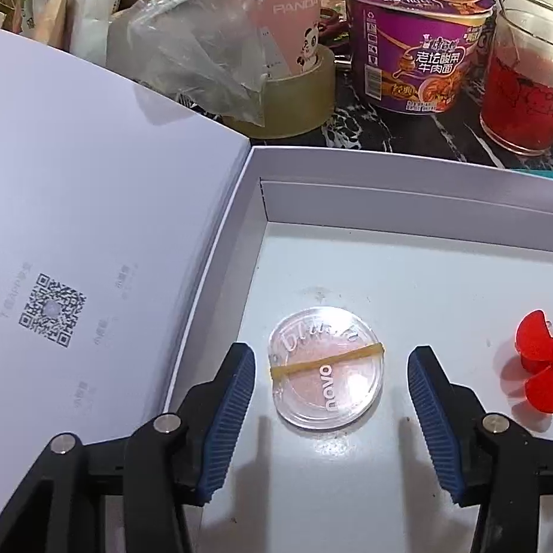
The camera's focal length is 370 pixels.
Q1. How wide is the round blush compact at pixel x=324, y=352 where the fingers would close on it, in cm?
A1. About 4.9 cm.

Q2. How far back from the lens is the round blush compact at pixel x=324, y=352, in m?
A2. Its depth is about 0.157 m.

